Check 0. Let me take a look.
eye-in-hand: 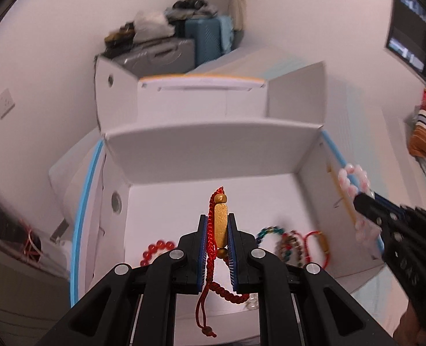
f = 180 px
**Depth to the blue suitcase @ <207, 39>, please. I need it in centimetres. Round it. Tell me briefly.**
76 centimetres, roughly.

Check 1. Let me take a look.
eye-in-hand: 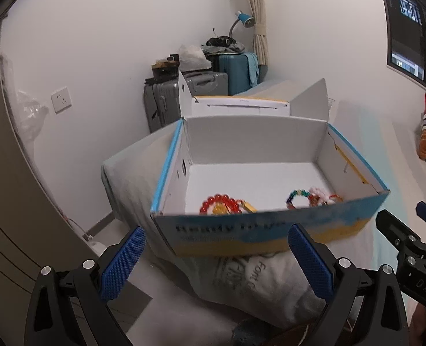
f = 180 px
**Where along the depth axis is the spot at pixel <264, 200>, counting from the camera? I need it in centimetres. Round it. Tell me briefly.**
33 centimetres, roughly.

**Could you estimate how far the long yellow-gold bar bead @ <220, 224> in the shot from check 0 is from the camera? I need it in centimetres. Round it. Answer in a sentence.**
The long yellow-gold bar bead @ <220, 224> in the shot from check 0 sits about 11 centimetres away.

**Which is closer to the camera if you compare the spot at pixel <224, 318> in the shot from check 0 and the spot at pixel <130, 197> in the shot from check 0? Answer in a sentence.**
The spot at pixel <224, 318> in the shot from check 0 is closest.

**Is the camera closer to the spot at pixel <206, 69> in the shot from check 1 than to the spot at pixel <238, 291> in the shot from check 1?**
no

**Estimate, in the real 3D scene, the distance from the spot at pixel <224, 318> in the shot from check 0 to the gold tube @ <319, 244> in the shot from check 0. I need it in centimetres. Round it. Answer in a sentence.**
It comes to 19 centimetres.

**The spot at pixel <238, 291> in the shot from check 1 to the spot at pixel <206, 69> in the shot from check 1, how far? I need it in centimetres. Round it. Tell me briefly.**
Around 105 centimetres.

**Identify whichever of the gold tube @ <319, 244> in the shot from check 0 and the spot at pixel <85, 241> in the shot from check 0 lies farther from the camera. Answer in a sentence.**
The gold tube @ <319, 244> in the shot from check 0 is deeper.

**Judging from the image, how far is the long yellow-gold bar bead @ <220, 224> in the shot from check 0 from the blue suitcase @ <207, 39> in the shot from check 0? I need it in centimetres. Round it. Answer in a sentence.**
I get 100 centimetres.

